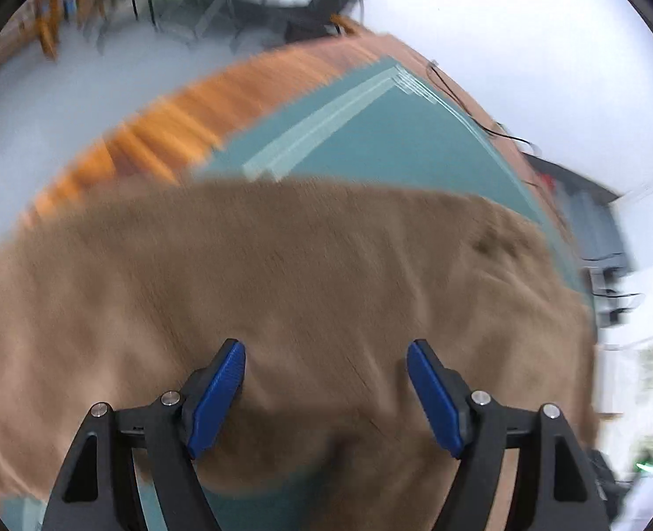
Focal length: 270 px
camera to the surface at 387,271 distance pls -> Its depth is about 5.7 inches.
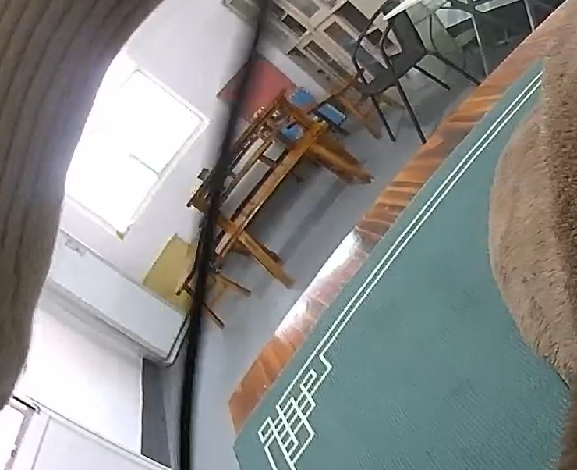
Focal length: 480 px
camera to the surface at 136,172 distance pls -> Its depth is about 177.1 inches.
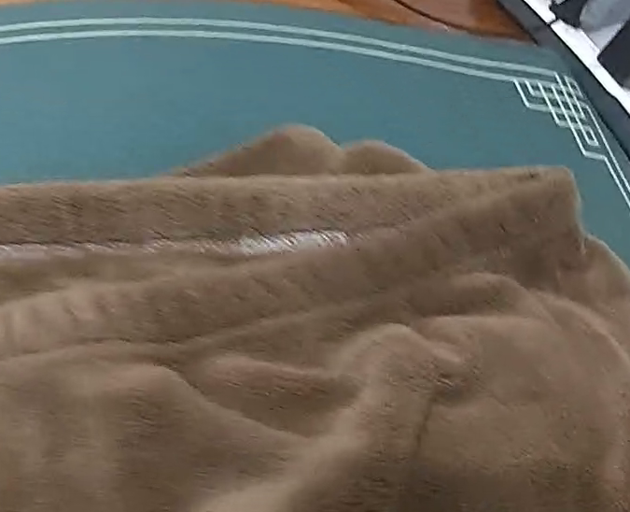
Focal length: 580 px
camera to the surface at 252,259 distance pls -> Its depth is about 7.3 inches.
